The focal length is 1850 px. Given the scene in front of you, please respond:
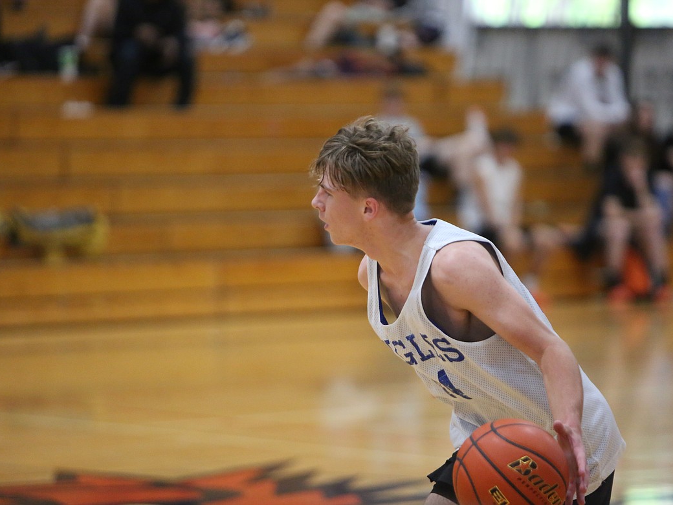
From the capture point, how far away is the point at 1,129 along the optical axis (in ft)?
59.8

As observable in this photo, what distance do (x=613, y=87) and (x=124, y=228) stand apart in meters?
7.23

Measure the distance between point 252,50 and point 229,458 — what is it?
49.7 ft

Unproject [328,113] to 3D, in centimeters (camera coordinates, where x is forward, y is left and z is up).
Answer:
(2125, 9, 159)

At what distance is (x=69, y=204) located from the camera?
17.3 metres

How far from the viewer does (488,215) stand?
60.2 feet

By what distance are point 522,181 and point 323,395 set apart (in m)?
10.8

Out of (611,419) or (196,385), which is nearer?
(611,419)

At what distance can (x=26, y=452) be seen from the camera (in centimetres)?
818

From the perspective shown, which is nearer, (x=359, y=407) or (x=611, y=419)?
(x=611, y=419)

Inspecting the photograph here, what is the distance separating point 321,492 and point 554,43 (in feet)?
60.9

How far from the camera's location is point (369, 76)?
72.9ft

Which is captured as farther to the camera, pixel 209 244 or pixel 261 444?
pixel 209 244

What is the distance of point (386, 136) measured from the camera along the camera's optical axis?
4257 millimetres

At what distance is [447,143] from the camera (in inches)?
791

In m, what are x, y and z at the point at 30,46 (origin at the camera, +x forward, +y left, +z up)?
(20.18, 3.33, 2.24)

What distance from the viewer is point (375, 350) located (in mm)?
13701

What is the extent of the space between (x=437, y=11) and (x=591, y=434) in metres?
21.7

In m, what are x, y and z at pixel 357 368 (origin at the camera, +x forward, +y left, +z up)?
(12.30, -0.14, -0.77)

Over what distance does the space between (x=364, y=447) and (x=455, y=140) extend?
12.0 metres

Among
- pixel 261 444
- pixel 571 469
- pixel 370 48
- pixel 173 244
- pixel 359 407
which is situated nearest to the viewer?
pixel 571 469

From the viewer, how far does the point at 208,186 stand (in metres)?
18.6

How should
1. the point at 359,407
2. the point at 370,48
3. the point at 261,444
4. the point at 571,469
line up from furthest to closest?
the point at 370,48, the point at 359,407, the point at 261,444, the point at 571,469
